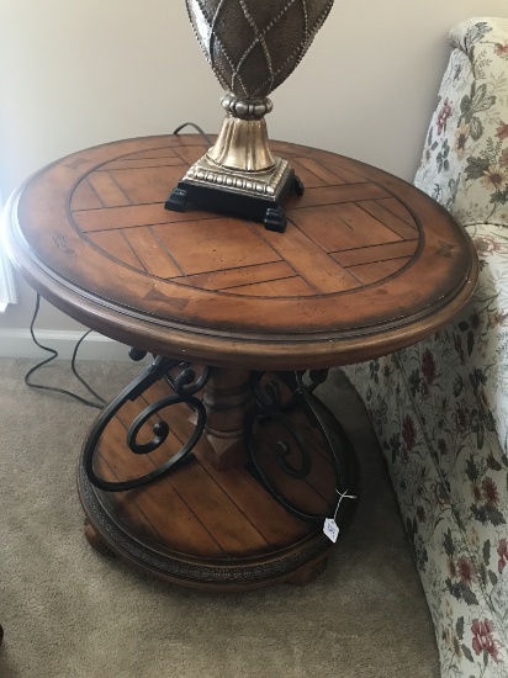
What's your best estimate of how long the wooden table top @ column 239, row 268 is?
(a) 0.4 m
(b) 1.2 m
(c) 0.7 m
(c)
